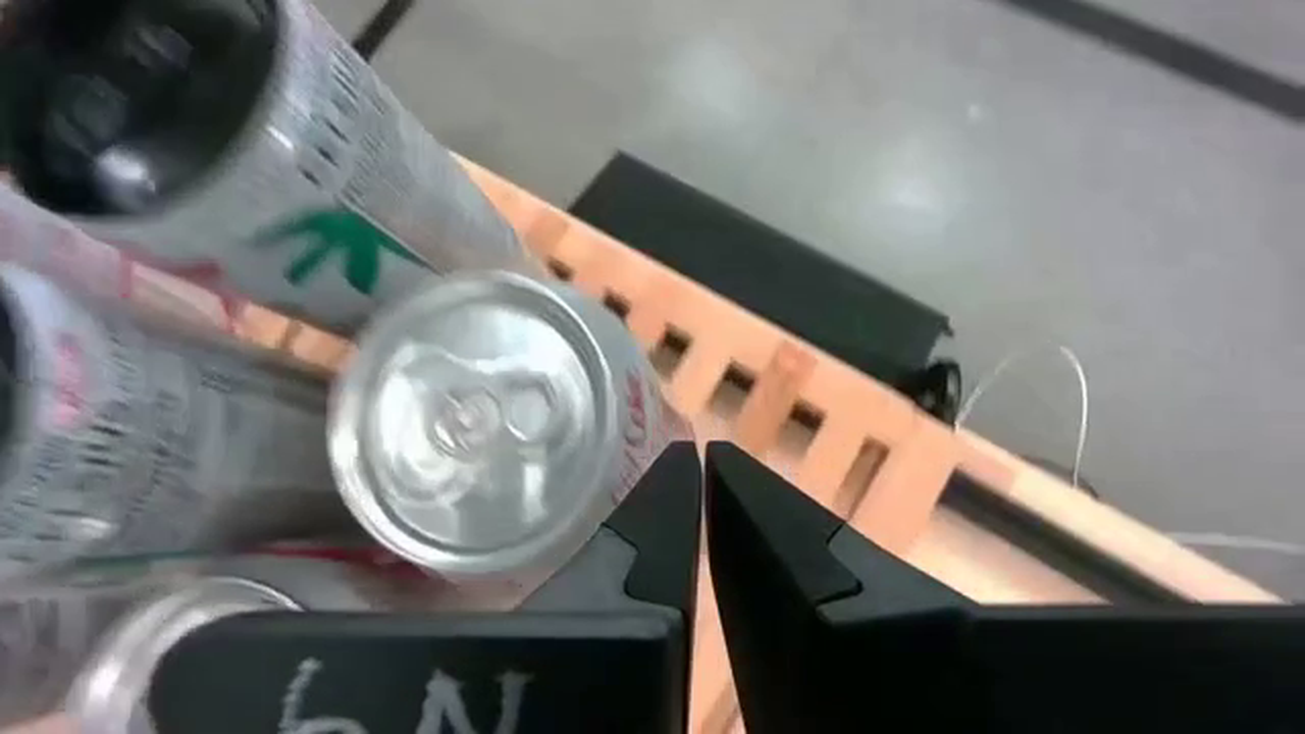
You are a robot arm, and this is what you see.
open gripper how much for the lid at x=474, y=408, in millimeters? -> 50 mm
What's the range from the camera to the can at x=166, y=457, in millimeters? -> 119 mm
